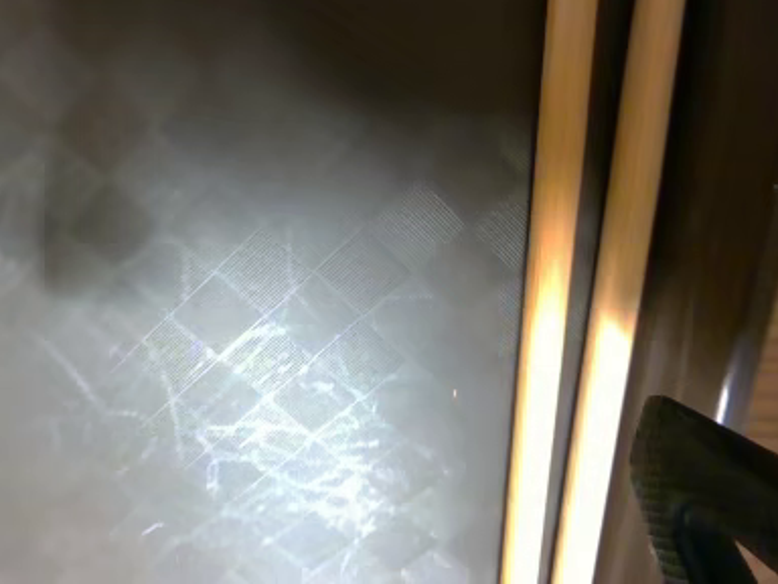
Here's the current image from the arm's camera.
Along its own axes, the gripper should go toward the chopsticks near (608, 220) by 0.053 meters right and 0.024 meters up.
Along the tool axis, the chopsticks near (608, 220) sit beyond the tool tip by 0.029 meters.
